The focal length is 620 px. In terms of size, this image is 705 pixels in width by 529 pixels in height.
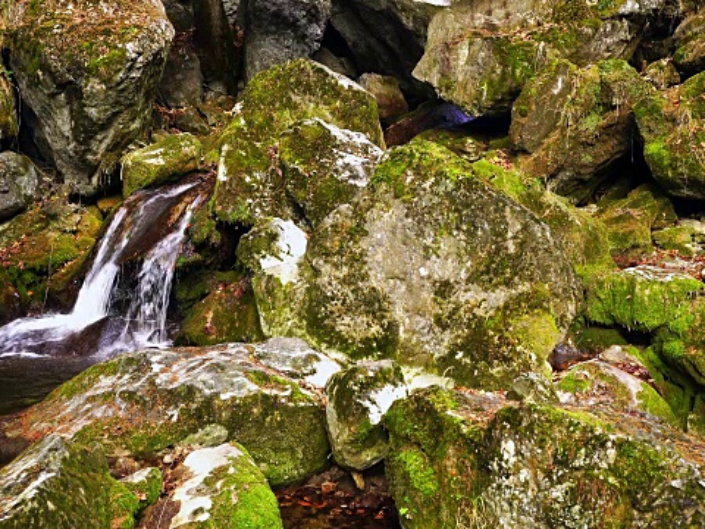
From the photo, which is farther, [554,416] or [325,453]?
[325,453]

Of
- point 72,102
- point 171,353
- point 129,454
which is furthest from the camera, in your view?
point 72,102

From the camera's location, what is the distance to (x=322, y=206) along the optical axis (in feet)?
32.7

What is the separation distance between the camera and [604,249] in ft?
32.0

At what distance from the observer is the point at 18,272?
12.7 meters

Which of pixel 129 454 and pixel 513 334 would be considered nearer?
pixel 129 454

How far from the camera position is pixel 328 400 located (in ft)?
20.3

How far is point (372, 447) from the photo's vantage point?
5858 millimetres

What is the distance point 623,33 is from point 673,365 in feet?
33.6

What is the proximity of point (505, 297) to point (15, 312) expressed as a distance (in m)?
9.30

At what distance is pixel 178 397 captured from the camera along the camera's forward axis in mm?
6286

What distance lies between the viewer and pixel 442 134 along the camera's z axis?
16.6 m

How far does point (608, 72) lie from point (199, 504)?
12.3 metres

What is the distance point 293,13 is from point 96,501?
57.0ft

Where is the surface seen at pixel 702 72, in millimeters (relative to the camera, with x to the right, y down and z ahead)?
(7028, -3845, 12317)

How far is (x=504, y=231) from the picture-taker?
7857mm

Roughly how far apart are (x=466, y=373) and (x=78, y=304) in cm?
786

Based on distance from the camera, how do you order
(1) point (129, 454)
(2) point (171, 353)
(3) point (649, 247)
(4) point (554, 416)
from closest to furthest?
(4) point (554, 416), (1) point (129, 454), (2) point (171, 353), (3) point (649, 247)

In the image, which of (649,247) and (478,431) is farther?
(649,247)

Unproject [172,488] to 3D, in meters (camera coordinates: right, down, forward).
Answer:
(-1.52, 1.89, 5.21)

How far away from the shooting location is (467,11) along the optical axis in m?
16.3

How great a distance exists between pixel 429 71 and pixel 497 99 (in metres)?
2.00

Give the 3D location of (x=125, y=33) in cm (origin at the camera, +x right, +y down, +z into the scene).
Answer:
(-511, -521, 1394)
